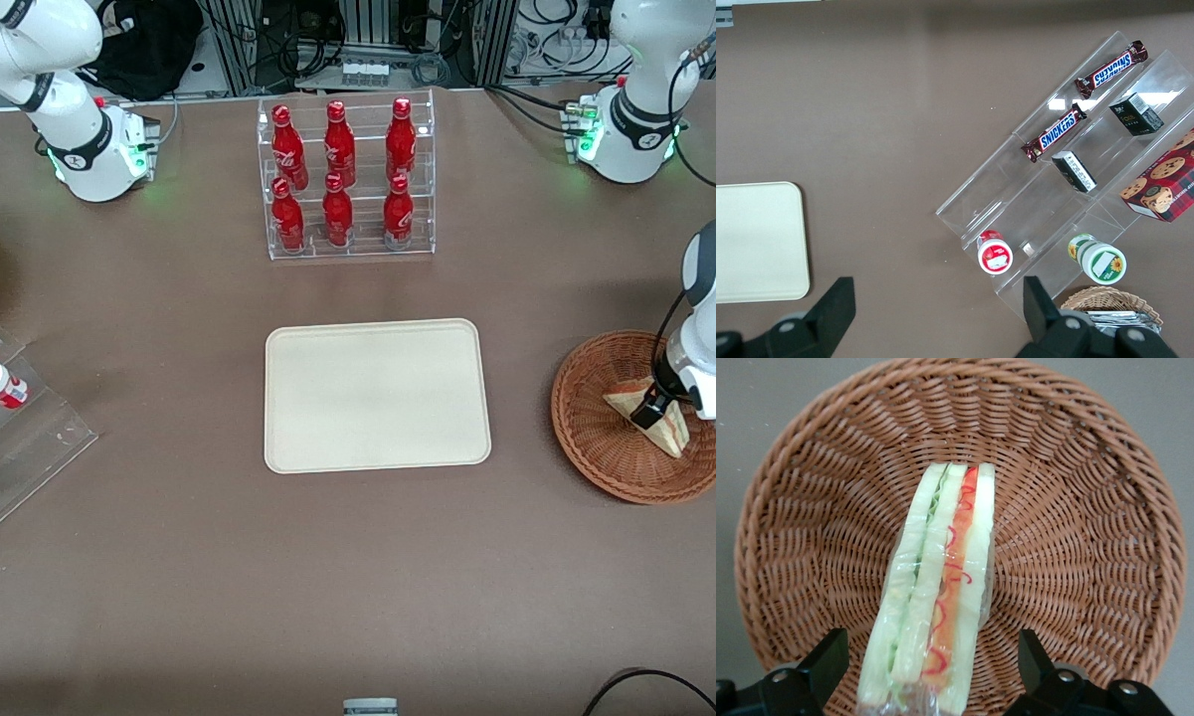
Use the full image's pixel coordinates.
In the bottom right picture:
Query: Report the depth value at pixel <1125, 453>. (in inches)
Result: 6.6
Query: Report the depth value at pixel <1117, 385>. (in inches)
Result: 8.6
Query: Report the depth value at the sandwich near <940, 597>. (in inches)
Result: 5.4
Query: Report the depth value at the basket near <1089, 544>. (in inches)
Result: 8.8
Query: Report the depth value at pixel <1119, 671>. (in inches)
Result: 8.0
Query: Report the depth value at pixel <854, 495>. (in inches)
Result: 8.8
